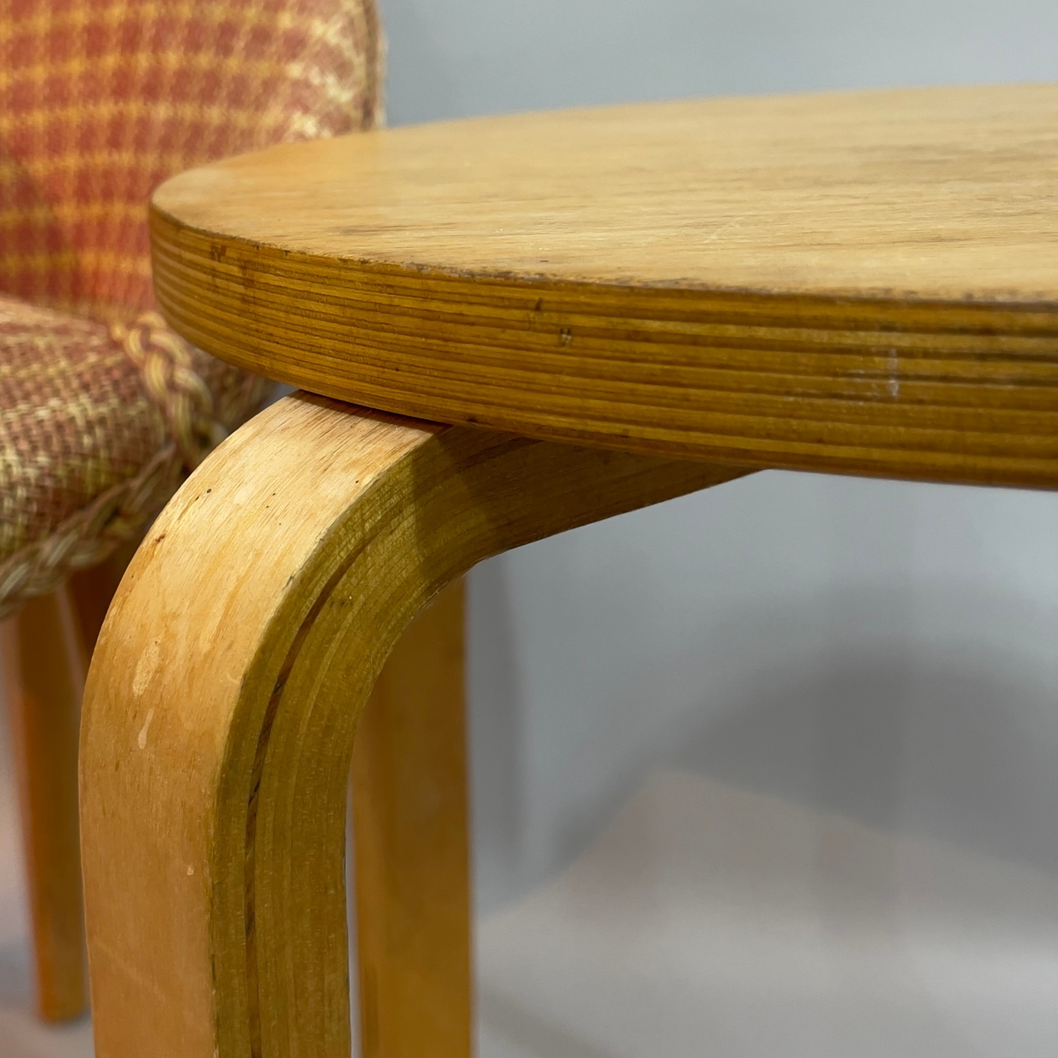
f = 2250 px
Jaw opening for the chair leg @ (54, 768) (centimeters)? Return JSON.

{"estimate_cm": 2.8}

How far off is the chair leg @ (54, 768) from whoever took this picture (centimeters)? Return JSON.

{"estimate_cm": 112.0}

